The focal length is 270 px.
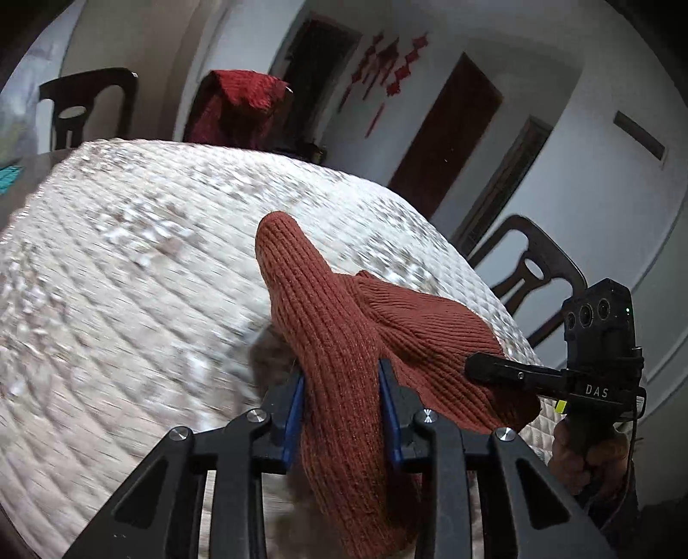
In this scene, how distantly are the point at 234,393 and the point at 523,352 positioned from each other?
1.497ft

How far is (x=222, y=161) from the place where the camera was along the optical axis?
418mm

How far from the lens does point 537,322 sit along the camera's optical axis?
0.65 metres

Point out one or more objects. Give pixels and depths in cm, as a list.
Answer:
- rust-red knitted garment [344,335]: 11.2 cm
- quilted cream table cover [129,279]: 17.9 cm
- red cloth [241,108]: 71.9 cm

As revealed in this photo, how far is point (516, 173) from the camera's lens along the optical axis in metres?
2.12

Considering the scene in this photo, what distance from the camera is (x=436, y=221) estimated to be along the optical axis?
2.98 m

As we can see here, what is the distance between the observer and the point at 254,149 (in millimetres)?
880

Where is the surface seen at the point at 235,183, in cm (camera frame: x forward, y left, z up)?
(37.2, 16.7, 17.9)

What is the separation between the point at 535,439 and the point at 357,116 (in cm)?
314.5

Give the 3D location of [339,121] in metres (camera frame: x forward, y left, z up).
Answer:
(2.751, 0.001, 2.142)

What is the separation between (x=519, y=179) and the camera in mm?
2129

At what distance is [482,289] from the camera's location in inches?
18.90

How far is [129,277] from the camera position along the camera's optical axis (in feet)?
0.59

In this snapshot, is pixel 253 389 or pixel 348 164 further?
pixel 348 164

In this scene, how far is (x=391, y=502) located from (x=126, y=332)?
201 millimetres

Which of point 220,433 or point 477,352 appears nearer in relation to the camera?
point 220,433

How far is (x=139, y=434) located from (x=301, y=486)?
0.11 meters

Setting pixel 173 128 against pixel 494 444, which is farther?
pixel 173 128
